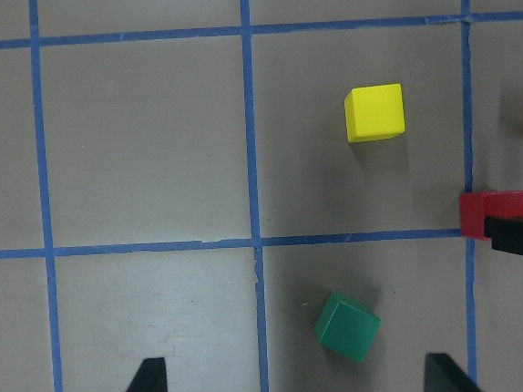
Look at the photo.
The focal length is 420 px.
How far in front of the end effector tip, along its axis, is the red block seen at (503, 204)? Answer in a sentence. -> For the fingertips to be even with the red block seen at (503, 204), the arm must advance 27.7 centimeters.
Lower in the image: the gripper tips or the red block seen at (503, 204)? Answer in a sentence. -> In the image, the gripper tips appear lower than the red block seen at (503, 204).
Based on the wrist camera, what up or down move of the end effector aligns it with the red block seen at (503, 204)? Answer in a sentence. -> In the eye-in-hand camera, the up/down gap between the gripper's aim and the red block seen at (503, 204) is 3.5 centimeters up.
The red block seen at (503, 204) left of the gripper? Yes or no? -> no
